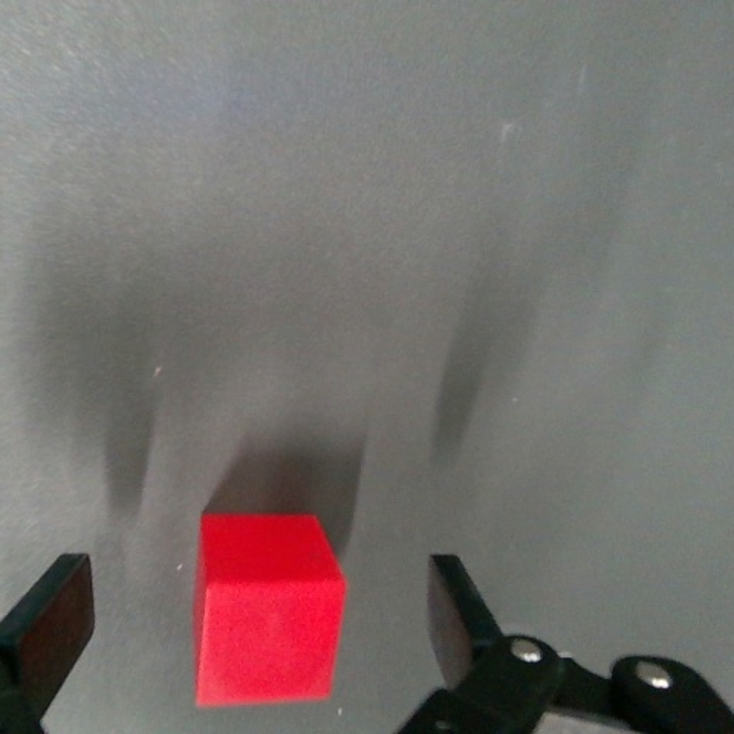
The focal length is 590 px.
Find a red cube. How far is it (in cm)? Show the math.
Pixel: (271, 580)
Opposite edges: (269, 516), (269, 701)
Span in pixels = 701 - 516 = 185 px
Actual span ≈ 4.6 cm
Distance = focal length · actual span / span in pixels = 590 · 4.6 / 185 = 14.7 cm
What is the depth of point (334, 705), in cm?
19.2
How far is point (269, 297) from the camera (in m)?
0.156
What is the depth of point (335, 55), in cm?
14.4
